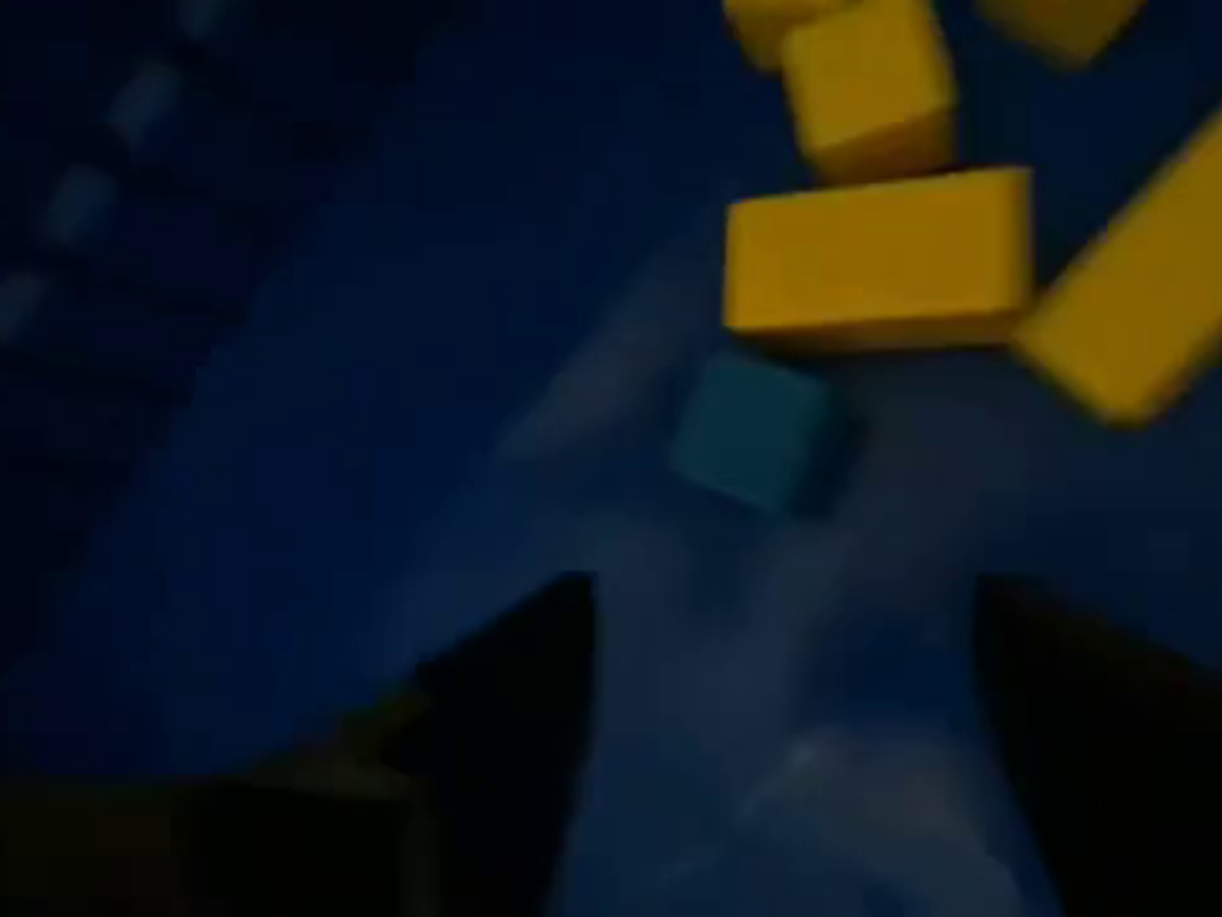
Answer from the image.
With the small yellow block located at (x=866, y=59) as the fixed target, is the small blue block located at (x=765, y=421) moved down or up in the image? up
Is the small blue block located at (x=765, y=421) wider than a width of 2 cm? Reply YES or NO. YES.
